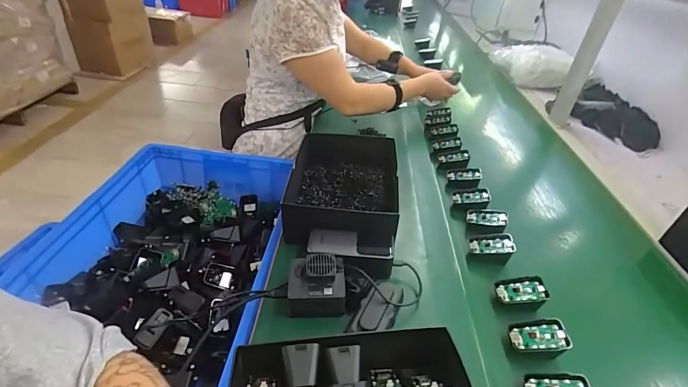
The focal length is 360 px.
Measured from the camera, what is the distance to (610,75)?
1338 mm

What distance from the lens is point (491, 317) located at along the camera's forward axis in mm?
544

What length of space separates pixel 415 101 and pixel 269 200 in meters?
0.552

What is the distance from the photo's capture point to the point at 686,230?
632 millimetres

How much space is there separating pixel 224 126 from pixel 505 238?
2.874ft

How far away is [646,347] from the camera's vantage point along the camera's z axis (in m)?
1.167

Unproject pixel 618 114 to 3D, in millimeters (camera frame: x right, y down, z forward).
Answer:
(848, -243, 1122)

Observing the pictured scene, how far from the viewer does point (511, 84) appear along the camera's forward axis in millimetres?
1408

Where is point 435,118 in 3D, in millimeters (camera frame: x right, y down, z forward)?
(260, -213, 1034)

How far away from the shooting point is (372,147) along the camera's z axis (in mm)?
753

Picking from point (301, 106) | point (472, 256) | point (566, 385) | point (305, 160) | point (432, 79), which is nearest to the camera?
point (566, 385)

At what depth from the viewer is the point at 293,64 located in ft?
2.889

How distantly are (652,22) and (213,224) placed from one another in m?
1.504

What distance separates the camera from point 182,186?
3.083ft

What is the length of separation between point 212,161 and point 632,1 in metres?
1.388

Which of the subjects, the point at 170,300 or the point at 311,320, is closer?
the point at 311,320

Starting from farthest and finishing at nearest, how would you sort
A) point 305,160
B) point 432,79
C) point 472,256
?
1. point 432,79
2. point 305,160
3. point 472,256

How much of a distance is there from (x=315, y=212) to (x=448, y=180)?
1.169 feet

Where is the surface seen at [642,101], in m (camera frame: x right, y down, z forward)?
(0.978, -0.302, 1.192)

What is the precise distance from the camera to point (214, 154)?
899 millimetres

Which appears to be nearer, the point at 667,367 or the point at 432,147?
the point at 432,147

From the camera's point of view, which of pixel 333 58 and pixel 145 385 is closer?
pixel 145 385

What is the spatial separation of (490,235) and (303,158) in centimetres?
38.7
